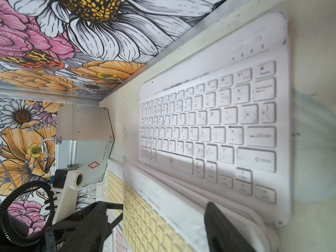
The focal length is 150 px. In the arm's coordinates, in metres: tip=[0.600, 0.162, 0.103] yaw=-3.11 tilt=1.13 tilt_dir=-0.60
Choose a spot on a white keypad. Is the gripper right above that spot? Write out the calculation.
White keypad: pixel (212, 127)
Where the gripper would land: (239, 188)
Gap right in the image ≈ -0.027 m
Gap up in the image ≈ 0.054 m
Image right, in the arm's axes = (cos(yaw), sin(yaw)) = (cos(-3.11), sin(-3.11)) = (-1.000, -0.032)
Image up, in the arm's axes = (-sin(yaw), cos(yaw)) = (0.032, -1.000)
Move = gap right * image right + gap up * image up = -0.027 * (-1.000, -0.032) + 0.054 * (0.032, -1.000) = (0.029, -0.053) m
Target = tip + move = (0.600, 0.162) + (0.029, -0.053) = (0.629, 0.109) m
Length of the move = sqrt(0.029^2 + (-0.053)^2) = 0.060 m
Lined up (within 0.02 m)? 0.060 >= 0.02, so no
